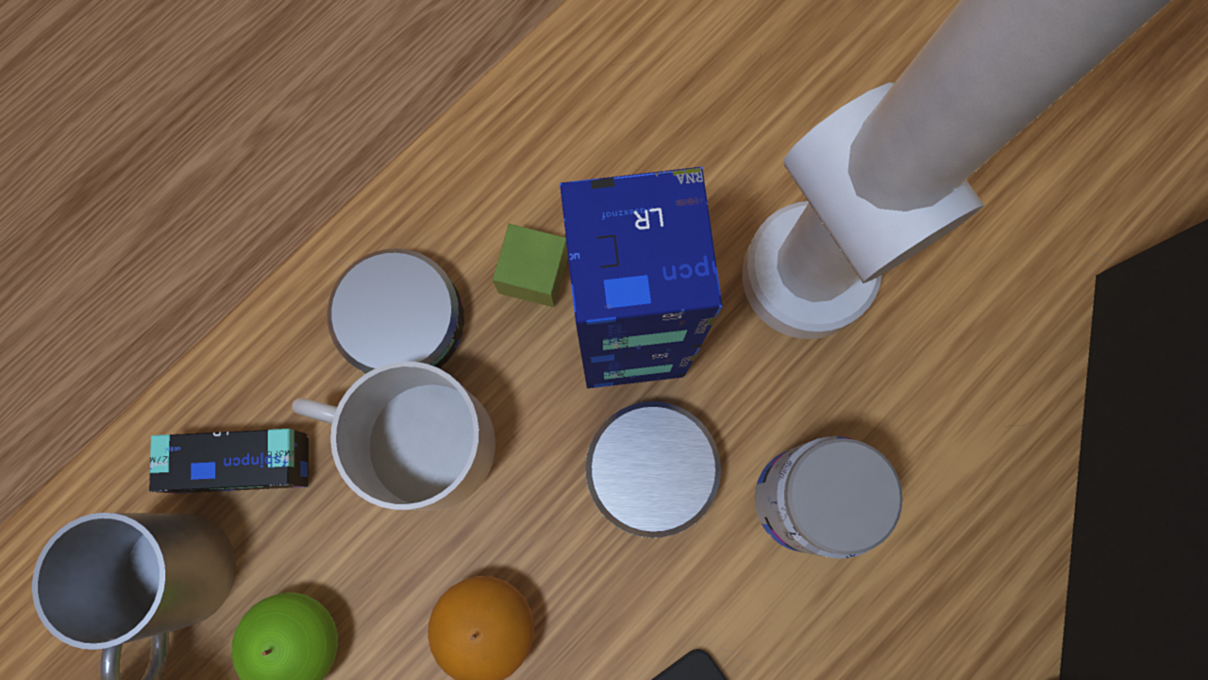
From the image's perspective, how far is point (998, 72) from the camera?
1.112 feet

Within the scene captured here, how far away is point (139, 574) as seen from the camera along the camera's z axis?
63.2 centimetres

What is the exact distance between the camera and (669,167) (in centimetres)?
68.4

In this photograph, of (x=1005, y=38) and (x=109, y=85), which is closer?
(x=1005, y=38)

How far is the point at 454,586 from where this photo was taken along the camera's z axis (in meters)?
0.597

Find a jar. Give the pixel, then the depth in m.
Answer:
(830, 498), 0.532 m

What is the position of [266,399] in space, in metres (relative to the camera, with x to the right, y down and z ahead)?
(-0.226, 0.040, 0.656)

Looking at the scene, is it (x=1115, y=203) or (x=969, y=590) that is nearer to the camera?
(x=969, y=590)

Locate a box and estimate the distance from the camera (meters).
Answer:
(640, 273), 0.438 meters

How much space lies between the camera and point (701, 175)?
0.446m

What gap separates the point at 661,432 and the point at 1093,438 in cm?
28.0

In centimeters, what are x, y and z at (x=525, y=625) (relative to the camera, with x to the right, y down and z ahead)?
(-4.7, 17.1, 58.7)

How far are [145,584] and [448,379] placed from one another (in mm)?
251

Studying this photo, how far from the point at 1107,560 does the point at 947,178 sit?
30.9 cm

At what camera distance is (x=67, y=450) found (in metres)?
1.402

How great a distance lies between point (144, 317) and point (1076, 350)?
125.8cm

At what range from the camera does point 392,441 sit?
2.121 feet

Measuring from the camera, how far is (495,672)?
57.7 cm

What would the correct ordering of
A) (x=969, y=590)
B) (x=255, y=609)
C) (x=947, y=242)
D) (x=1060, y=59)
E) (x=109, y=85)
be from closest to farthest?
(x=1060, y=59) < (x=255, y=609) < (x=969, y=590) < (x=947, y=242) < (x=109, y=85)
